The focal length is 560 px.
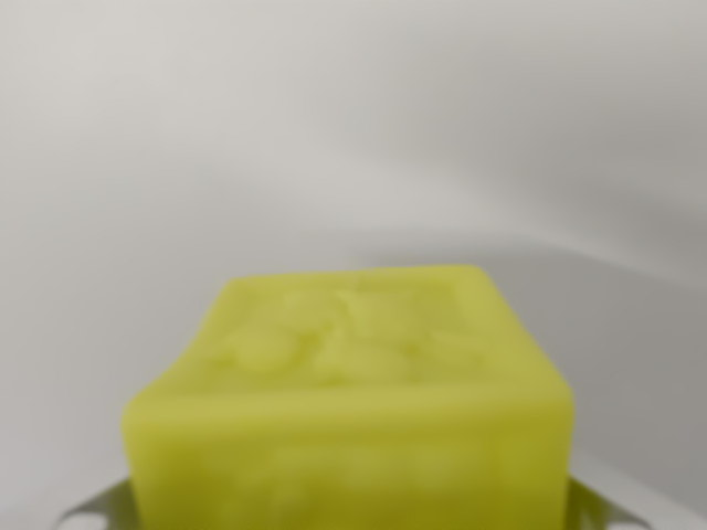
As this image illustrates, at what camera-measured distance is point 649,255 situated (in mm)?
158

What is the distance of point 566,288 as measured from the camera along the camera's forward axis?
0.530 feet

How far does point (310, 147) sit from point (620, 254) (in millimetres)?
91

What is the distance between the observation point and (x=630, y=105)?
0.481 feet

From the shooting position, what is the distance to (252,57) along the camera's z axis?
5.68 inches

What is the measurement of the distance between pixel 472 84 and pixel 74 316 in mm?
131

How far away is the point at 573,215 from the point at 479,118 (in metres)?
0.04

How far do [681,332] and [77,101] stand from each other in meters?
0.18

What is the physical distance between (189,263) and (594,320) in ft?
0.39

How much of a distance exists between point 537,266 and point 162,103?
0.366 feet

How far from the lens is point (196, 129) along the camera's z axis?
150 millimetres

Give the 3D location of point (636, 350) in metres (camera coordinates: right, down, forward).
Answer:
(0.081, 0.025, 0.167)

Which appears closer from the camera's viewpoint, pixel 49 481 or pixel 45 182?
pixel 45 182

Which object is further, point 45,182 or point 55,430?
point 55,430

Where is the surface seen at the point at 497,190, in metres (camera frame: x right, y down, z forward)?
(0.037, -0.021, 0.154)

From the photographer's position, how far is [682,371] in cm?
16.8

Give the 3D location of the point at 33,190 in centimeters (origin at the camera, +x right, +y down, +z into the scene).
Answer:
(-9.0, -2.1, 15.5)

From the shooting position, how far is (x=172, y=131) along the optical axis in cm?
15.0

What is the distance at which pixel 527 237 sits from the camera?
15.7cm

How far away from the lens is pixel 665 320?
0.16 meters
